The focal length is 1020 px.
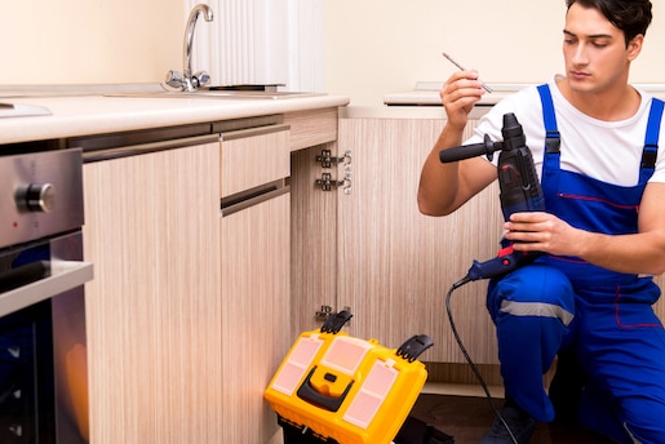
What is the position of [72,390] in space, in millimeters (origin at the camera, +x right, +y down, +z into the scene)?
(-347, 225, 1359)

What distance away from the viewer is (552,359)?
2.38 meters

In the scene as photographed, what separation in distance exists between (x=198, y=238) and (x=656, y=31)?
2.20 meters

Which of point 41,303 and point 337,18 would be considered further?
point 337,18

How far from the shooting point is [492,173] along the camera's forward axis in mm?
2493

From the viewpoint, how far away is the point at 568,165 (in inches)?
95.5

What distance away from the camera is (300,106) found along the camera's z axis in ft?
7.67

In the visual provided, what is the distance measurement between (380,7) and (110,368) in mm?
2382

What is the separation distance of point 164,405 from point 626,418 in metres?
1.25

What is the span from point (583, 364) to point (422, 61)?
143 centimetres

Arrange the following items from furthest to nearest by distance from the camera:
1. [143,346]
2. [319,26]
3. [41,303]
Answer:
[319,26], [143,346], [41,303]

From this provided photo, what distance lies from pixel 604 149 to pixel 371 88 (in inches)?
53.9

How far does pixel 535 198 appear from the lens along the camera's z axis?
88.9 inches

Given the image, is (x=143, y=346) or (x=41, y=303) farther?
(x=143, y=346)

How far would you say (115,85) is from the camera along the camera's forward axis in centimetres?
264

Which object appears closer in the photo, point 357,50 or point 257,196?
point 257,196

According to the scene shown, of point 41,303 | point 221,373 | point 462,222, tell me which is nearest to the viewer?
point 41,303

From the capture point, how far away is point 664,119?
95.1 inches

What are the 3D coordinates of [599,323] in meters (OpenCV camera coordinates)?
(0.65, 0.25, 2.45)

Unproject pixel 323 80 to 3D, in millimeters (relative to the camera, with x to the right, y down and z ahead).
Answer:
(-31, -484, 3484)

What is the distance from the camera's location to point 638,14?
236cm

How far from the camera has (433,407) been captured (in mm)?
2798

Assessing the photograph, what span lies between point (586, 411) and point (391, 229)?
28.5 inches
